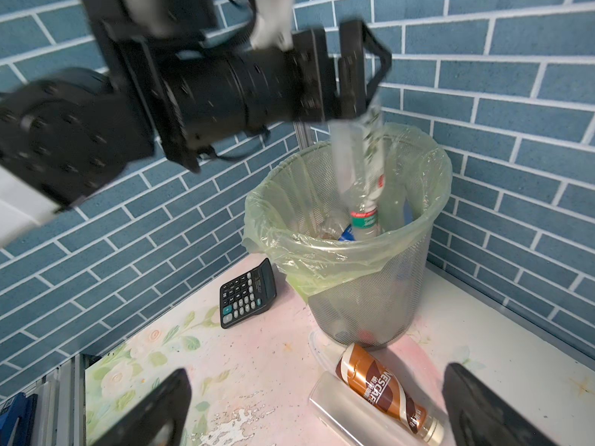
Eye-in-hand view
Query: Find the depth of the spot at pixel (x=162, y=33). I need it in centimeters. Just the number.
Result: 15.8
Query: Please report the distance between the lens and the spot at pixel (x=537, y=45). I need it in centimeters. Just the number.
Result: 27.0
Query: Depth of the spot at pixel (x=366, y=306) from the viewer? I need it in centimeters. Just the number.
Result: 36.0
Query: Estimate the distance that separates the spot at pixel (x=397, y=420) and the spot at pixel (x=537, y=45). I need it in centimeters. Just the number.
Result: 47.1
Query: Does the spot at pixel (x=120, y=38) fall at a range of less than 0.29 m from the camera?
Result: Yes.
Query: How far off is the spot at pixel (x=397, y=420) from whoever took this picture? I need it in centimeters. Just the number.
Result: 35.0
